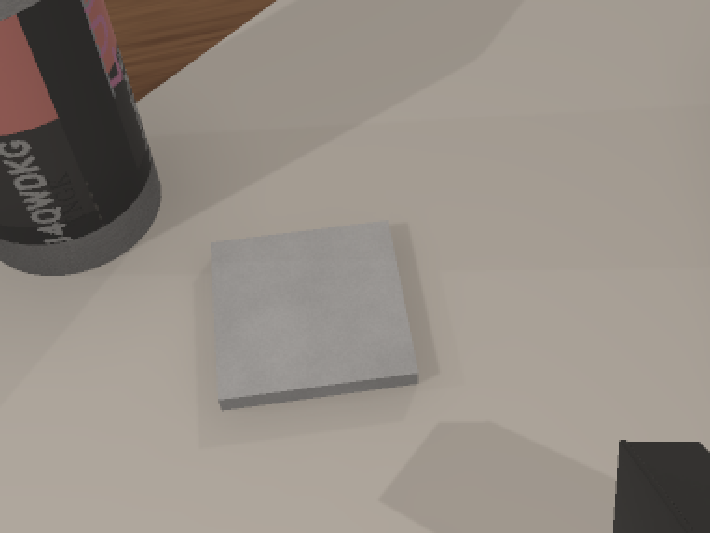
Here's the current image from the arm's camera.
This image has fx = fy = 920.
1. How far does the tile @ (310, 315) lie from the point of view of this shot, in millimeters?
253 millimeters
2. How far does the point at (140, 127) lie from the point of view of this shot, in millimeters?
266 millimeters
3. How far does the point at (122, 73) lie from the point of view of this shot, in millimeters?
248 millimeters
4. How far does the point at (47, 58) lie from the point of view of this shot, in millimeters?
216 millimeters
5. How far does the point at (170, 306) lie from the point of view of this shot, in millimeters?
264 millimeters
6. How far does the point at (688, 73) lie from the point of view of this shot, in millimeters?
314 millimeters
